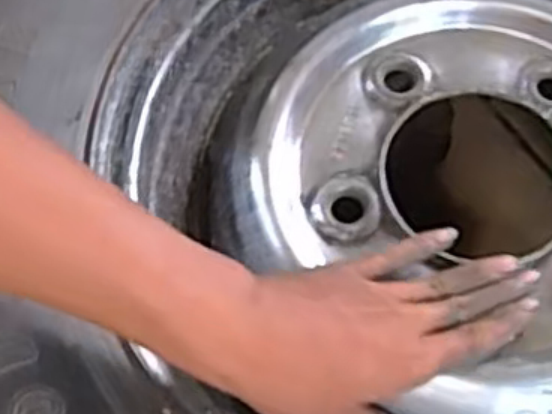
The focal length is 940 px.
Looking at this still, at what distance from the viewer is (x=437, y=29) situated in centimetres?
59.1

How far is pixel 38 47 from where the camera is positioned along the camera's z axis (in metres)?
0.539

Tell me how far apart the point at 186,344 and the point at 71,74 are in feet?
0.667

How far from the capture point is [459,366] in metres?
0.482

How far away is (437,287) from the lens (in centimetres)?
49.2

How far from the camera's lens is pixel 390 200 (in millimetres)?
539

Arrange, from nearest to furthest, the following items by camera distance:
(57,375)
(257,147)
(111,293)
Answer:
(111,293) → (57,375) → (257,147)

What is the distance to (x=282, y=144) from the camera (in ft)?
1.785

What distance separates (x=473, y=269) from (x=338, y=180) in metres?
0.099

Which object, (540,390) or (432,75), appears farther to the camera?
(432,75)

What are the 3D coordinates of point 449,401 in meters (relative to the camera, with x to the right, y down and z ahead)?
(0.089, 0.100, 0.482)

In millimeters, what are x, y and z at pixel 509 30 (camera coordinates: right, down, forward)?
(149, -112, 588)

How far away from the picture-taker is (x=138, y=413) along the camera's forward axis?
1.492 feet

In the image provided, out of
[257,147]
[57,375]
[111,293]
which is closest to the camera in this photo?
[111,293]

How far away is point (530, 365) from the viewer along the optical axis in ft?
1.583

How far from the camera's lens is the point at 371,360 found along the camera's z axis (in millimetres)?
443

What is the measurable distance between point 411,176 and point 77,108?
0.245m

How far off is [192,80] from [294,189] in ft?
0.383

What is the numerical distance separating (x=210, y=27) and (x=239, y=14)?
0.026 meters

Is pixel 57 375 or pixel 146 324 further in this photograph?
pixel 57 375

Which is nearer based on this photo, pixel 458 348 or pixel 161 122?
pixel 458 348

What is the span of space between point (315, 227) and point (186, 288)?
0.465ft

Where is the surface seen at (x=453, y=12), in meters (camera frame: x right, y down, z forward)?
(0.113, -0.124, 0.590)
